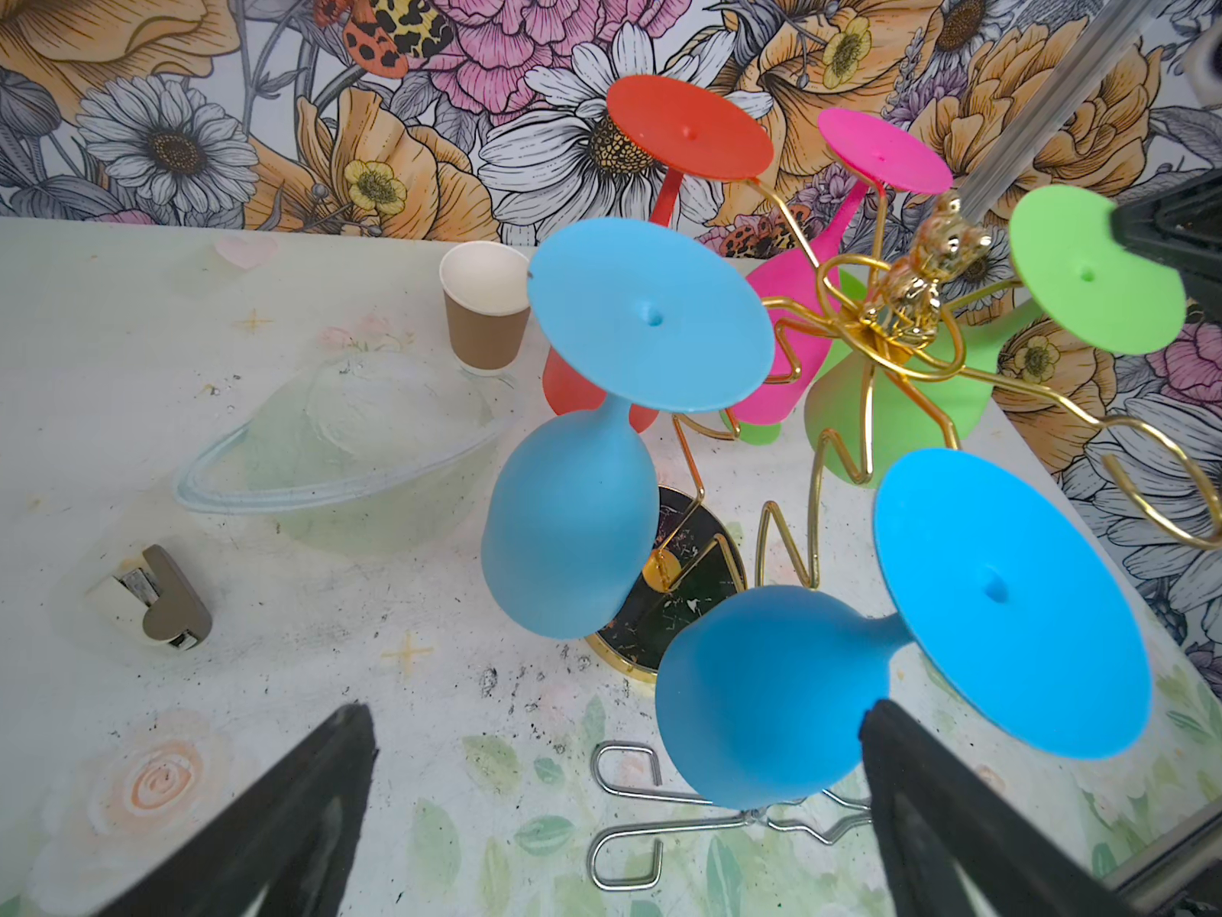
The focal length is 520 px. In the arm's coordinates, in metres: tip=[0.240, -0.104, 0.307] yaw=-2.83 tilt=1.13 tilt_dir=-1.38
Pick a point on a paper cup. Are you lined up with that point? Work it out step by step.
Paper cup: at (483, 269)
Where the gripper would land if lowered straight down: (492, 825)
Gap right in the picture ≈ -0.068 m
Gap up in the picture ≈ 0.380 m
Picture right, in the arm's axes = (cos(yaw), sin(yaw)) = (cos(-2.83), sin(-2.83)) = (-0.952, -0.307)
Picture up, in the arm's axes = (-sin(yaw), cos(yaw)) = (0.307, -0.952)
Move = gap right * picture right + gap up * picture up = -0.068 * (-0.952, -0.307) + 0.380 * (0.307, -0.952) = (0.181, -0.341) m
New position = tip + move = (0.240, -0.104) + (0.181, -0.341) = (0.421, -0.445) m
Length of the move = sqrt(0.181^2 + (-0.341)^2) = 0.386 m
Lined up (within 0.02 m)? 0.386 >= 0.02, so no
